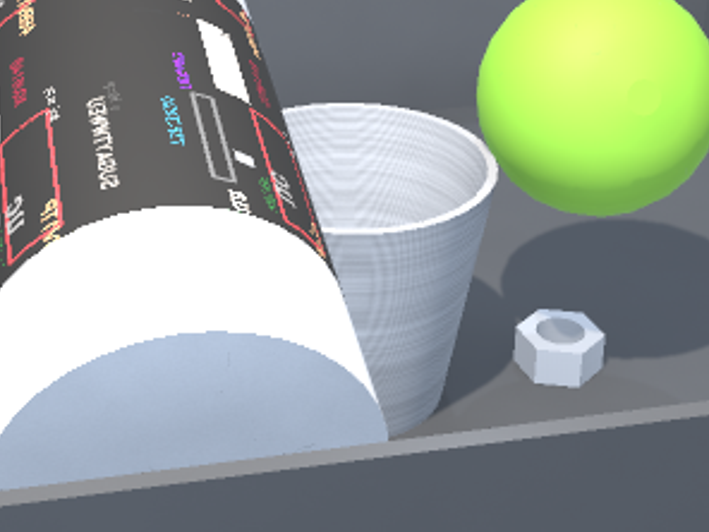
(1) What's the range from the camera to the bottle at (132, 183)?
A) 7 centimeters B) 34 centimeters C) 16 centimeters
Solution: B) 34 centimeters
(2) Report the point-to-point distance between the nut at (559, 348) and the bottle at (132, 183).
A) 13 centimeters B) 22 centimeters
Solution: B) 22 centimeters
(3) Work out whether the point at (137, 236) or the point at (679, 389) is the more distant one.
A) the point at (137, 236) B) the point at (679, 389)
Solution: B) the point at (679, 389)
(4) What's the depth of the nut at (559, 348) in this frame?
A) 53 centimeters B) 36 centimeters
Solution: A) 53 centimeters
